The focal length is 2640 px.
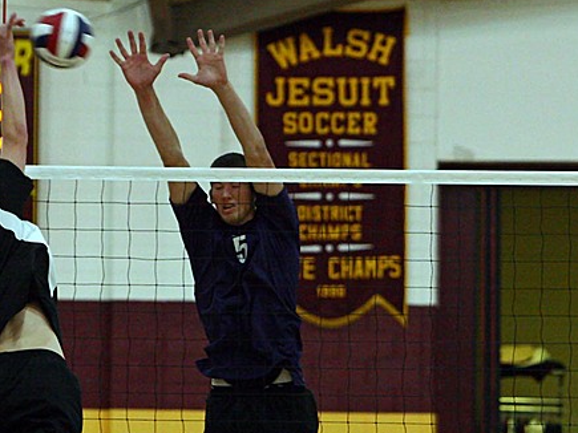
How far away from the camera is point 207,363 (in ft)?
40.2

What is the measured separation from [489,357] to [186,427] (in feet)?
10.0

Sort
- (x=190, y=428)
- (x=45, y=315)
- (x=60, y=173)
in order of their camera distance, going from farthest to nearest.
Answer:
(x=190, y=428) > (x=60, y=173) > (x=45, y=315)

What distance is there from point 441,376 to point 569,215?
14.4 ft

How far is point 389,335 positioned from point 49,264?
1244 cm

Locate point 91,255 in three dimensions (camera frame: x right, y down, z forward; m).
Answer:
(-1.74, 0.34, 23.18)

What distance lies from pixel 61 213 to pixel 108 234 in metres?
0.45

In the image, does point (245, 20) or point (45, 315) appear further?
point (245, 20)

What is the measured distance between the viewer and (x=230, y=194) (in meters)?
12.3

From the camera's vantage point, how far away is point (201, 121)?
76.1ft

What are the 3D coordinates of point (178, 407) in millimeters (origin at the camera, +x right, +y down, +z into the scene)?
(-938, 1621, 22480)

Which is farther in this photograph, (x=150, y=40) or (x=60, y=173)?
(x=150, y=40)

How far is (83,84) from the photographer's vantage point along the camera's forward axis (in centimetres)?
2304

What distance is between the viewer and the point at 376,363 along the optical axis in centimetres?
2255

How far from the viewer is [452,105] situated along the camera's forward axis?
23161 mm

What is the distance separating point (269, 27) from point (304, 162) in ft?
4.03

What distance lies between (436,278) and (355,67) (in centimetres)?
201

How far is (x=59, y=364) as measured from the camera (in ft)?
34.1

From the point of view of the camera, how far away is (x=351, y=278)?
900 inches

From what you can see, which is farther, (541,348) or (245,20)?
(541,348)

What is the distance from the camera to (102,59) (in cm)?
2305

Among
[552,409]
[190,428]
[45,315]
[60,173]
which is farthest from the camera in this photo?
[552,409]

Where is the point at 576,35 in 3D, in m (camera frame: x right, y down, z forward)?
(2.49, -1.58, 22.96)
